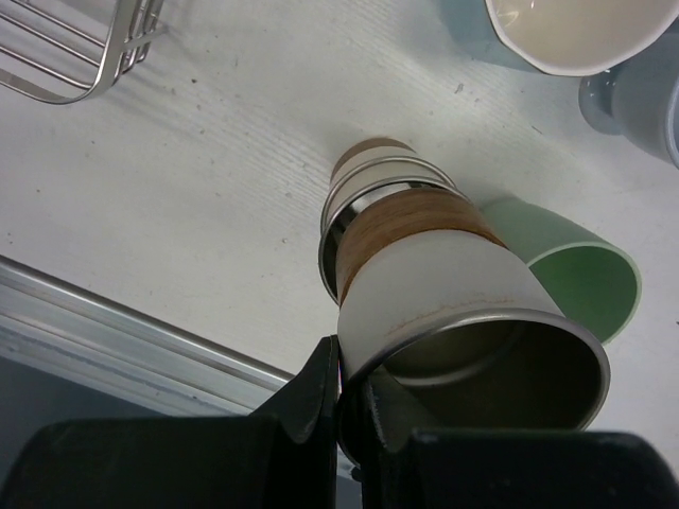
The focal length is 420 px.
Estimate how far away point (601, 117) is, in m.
0.280
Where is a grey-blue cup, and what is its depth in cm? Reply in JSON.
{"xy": [630, 100], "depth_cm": 22.3}
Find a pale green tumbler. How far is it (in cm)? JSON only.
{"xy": [590, 276], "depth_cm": 25.4}
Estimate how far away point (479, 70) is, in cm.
26.5
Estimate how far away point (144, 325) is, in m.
0.344
